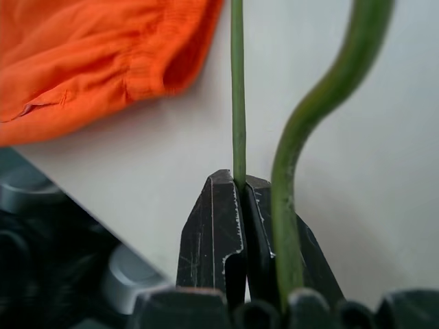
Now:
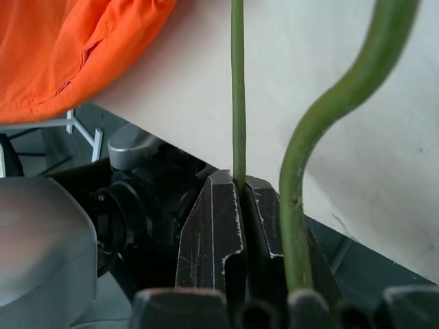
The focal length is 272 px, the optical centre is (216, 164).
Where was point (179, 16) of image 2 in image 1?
[142, 106]
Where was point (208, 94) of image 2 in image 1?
[151, 184]
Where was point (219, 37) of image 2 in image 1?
[175, 139]
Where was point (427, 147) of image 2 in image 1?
hidden
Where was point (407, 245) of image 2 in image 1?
out of view
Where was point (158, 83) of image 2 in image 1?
[101, 156]
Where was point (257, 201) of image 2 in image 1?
on the gripper
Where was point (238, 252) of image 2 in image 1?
on the gripper
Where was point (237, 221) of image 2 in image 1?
on the gripper
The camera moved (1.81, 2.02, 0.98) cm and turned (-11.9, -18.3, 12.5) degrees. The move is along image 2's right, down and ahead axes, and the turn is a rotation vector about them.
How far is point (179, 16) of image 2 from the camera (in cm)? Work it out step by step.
In image 1: (142, 106)
Lens distortion: small
Without the rotation = (142, 106) rotated by (11.9, 18.3, -12.5) degrees = (211, 56)
Parallax in y = 56 − 16 = 40 px
Pixels from centre = 56 − 164 = -108 px
Depth = (focal length × move down − pixels from centre × move ahead) / parallax = (272 × 2.02 − (-108) × 0.98) / 40 = (549.44 − (-105.84)) / 40 = 655.28 / 40 = 16.4 cm
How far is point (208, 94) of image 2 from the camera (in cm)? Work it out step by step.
In image 1: (151, 184)
Lens distortion: small
Without the rotation = (151, 184) rotated by (11.9, 18.3, -12.5) degrees = (238, 131)
Parallax in y = 131 − 94 = 37 px
Pixels from centre = 131 − 164 = -33 px
Depth = (focal length × move down − pixels from centre × move ahead) / parallax = (272 × 2.02 − (-33) × 0.98) / 37 = (549.44 − (-32.34)) / 37 = 581.78 / 37 = 15.7 cm
